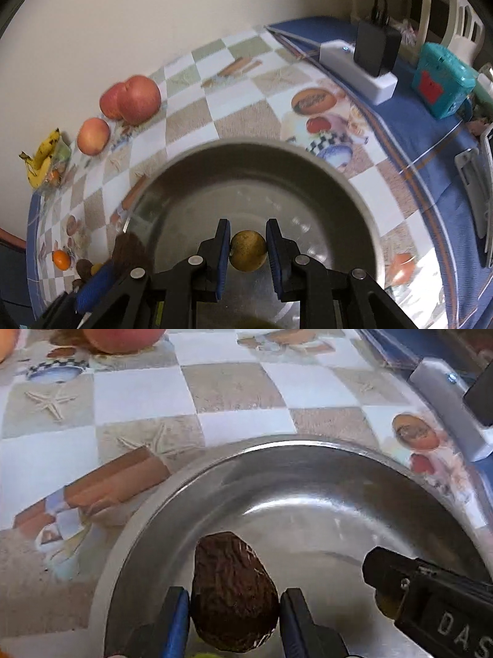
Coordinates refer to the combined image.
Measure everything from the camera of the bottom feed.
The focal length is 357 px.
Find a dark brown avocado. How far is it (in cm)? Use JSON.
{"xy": [233, 594], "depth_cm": 11.3}
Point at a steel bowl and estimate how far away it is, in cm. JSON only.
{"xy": [341, 466], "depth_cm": 21.0}
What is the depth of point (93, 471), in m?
0.197
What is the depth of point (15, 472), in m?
0.188
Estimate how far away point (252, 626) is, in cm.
11.2
